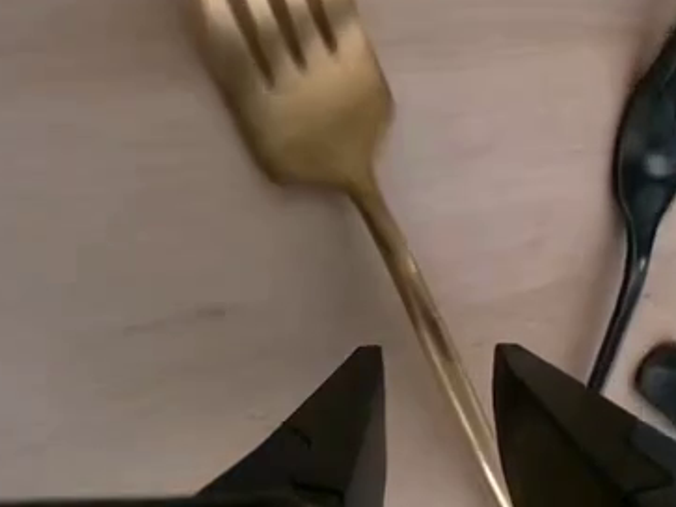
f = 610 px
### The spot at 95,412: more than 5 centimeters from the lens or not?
yes

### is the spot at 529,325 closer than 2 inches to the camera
no

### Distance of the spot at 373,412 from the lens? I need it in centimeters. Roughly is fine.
approx. 8 centimeters

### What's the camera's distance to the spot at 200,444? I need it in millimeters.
approx. 111 millimeters

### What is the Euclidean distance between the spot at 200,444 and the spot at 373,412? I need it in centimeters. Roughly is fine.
approx. 4 centimeters

